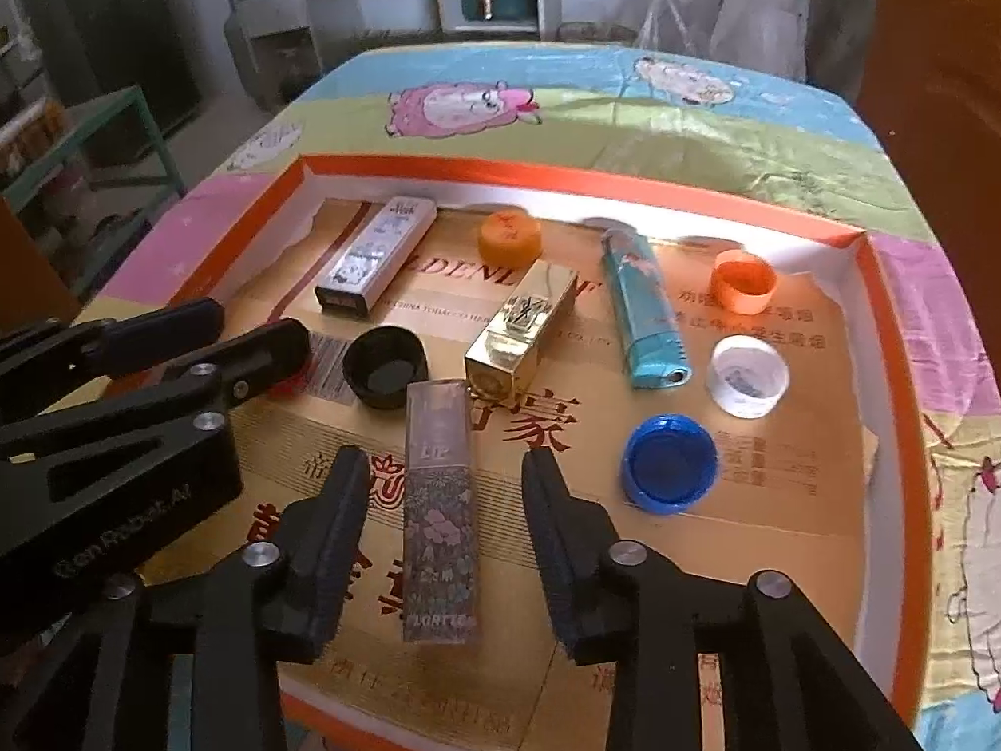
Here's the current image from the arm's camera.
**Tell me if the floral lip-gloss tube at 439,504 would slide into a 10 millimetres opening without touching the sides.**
no

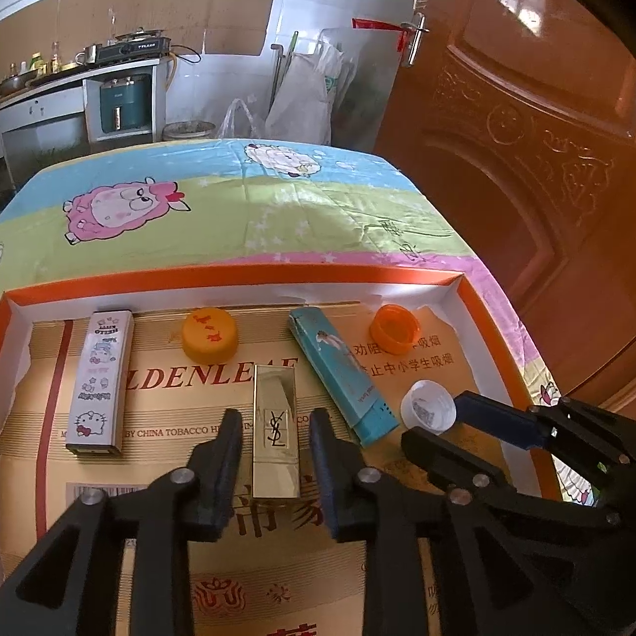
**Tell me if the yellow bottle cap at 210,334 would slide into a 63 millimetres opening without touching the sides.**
yes

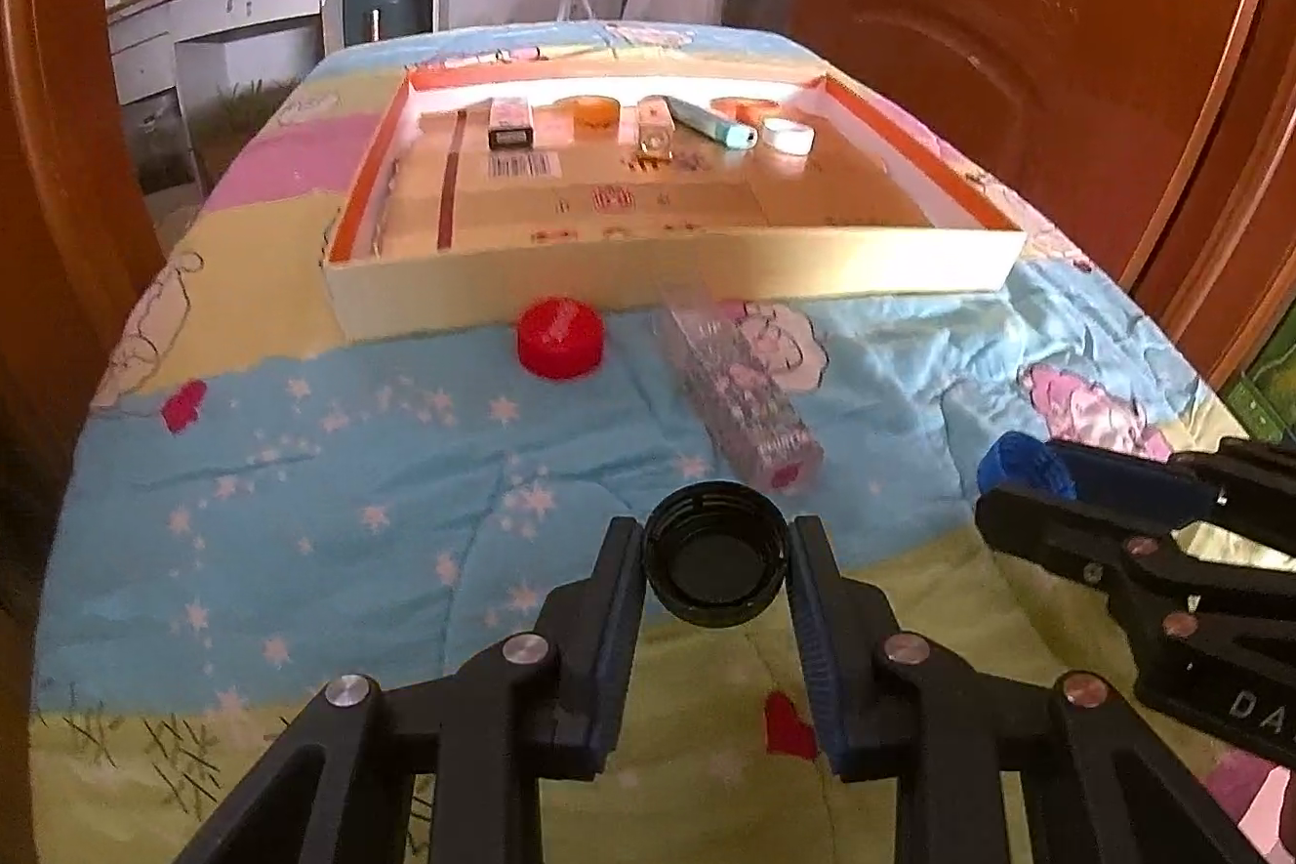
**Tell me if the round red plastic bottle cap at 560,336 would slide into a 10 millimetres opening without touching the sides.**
no

